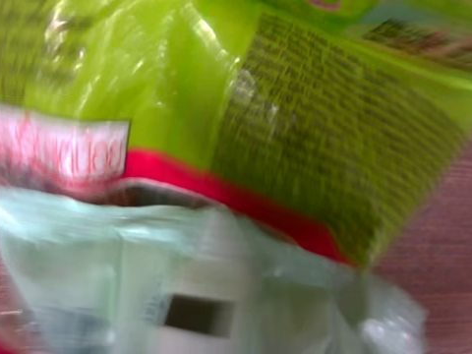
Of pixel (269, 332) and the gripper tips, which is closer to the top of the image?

The gripper tips.

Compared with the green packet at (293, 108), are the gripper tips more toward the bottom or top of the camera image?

Bottom.

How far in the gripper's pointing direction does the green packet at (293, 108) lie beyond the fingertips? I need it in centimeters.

4.1 cm.

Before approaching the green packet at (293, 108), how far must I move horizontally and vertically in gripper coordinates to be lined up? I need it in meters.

Right by 0.034 m, up by 0.045 m.

